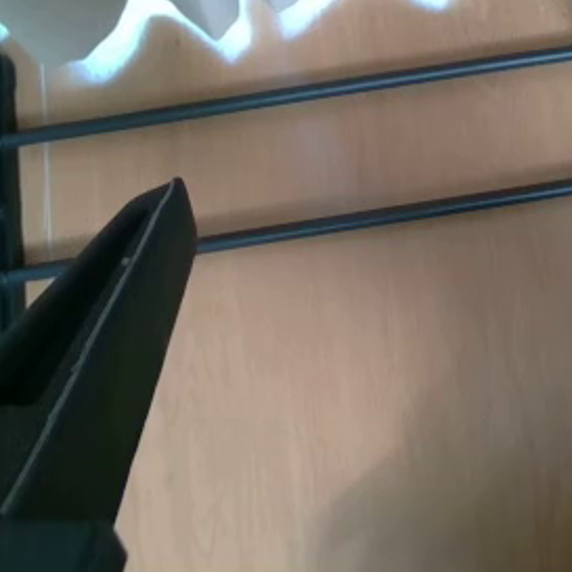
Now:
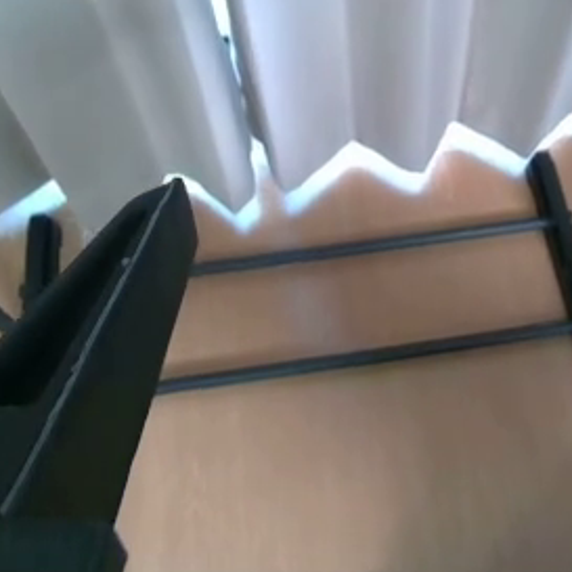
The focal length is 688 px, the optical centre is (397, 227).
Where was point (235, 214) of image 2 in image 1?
[218, 41]
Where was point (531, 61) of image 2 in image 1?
out of view
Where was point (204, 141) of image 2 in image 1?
out of view
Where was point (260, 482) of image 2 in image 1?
[263, 358]
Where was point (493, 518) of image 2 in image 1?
[526, 397]
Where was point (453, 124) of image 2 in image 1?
out of view
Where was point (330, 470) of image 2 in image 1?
[341, 344]
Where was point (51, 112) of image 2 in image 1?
out of view
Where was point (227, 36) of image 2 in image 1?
out of view
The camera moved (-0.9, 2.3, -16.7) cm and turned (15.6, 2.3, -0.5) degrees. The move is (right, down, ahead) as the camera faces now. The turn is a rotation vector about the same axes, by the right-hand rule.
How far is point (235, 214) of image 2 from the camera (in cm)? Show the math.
Match in image 1: (218, 41)
Lens distortion: small
Without the rotation = (218, 41) rotated by (-15.6, -2.3, 0.5) degrees = (196, 230)
Shift in x = 196 − 235 = -39 px
Pixels from centre = 196 − 397 = -201 px
Depth = (focal length × move right − pixels from centre × move ahead) / shift = (688 × (-0.9) − (-201) × (-16.7)) / (-39) = (-619.2 − 3356.7) / (-39) = -3975.9 / (-39) = 101.9 cm
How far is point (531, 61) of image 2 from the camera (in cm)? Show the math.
Match in image 1: out of view, so can't triangulate
Depth ≈ 90.5 cm
